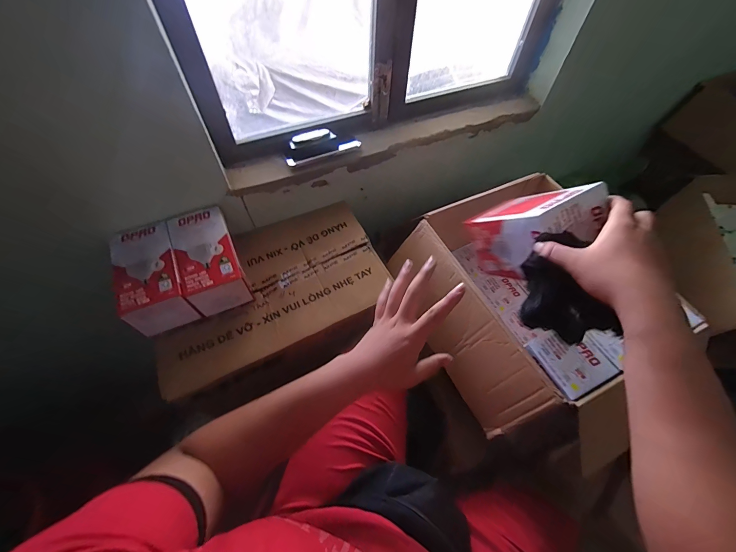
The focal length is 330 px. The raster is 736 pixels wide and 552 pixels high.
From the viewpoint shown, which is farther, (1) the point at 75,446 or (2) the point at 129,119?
(1) the point at 75,446

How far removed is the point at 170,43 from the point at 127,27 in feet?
0.46

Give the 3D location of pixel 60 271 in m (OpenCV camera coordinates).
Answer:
(-0.478, -0.007, 0.507)

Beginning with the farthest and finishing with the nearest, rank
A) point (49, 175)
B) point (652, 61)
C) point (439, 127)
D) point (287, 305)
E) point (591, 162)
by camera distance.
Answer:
1. point (591, 162)
2. point (652, 61)
3. point (439, 127)
4. point (287, 305)
5. point (49, 175)

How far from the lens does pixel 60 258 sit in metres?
0.49

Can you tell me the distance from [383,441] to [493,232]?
38.3cm

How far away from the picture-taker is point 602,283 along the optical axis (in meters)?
0.34

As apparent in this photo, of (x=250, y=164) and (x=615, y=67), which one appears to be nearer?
(x=250, y=164)

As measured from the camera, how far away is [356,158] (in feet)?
2.40

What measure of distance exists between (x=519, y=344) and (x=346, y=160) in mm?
516

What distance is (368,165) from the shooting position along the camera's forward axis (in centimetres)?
76.0

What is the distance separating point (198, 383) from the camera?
58.5 centimetres

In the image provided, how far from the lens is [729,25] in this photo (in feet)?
3.02

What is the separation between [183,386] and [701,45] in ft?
5.24

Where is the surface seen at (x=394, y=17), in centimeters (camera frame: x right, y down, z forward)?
(5.0, -48.9, 61.7)

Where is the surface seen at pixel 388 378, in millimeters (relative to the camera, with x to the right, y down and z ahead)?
(26, 129, 412)

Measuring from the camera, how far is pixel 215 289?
593mm

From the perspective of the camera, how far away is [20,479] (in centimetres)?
60.4

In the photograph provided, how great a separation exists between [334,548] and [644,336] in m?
0.35

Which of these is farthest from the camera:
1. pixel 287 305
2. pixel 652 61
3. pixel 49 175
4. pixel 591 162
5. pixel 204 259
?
pixel 591 162

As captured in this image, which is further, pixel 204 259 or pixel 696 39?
pixel 696 39

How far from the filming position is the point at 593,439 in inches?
19.94

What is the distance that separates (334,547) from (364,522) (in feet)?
0.27
